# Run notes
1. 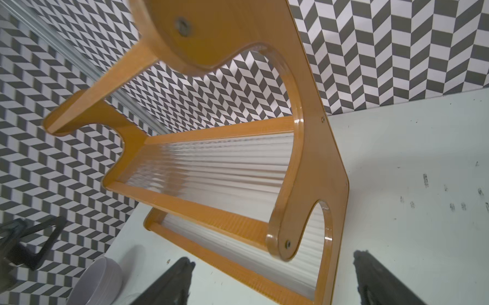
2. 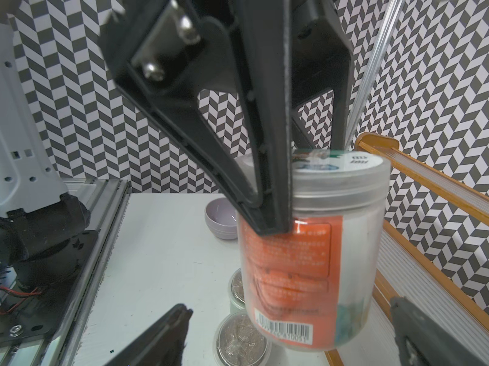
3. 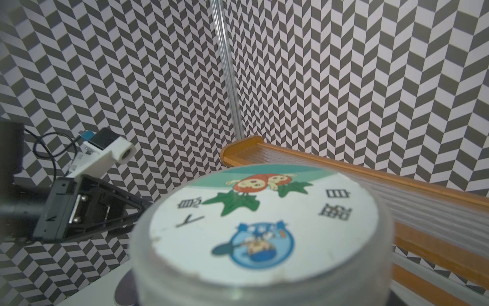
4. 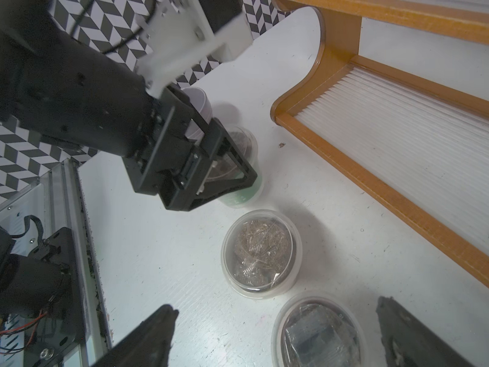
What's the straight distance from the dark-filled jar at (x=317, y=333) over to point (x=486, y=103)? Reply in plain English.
It's about 321 millimetres.
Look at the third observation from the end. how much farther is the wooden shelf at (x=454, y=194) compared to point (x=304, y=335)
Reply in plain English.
Depth difference is 115 millimetres.
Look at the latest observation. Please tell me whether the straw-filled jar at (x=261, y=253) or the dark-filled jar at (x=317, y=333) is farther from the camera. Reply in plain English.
The straw-filled jar is further.
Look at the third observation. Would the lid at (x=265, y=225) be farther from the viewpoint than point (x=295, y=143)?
nope
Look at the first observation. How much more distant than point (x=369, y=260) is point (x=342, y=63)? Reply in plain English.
Roughly 258 millimetres farther from the camera.
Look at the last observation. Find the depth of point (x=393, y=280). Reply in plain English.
That's 184 millimetres.
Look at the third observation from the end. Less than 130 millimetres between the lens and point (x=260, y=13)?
yep
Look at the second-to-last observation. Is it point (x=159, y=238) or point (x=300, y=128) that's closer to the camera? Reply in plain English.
That's point (x=159, y=238).
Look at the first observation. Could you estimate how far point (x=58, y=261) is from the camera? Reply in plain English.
About 593 millimetres from the camera.
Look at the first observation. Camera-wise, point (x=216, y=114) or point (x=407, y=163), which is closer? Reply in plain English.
The nearer one is point (x=407, y=163).
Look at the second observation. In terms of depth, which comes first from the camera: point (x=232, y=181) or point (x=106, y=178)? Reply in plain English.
Point (x=232, y=181) is closer.
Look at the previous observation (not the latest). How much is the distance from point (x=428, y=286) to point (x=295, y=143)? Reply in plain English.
It's about 422 millimetres.
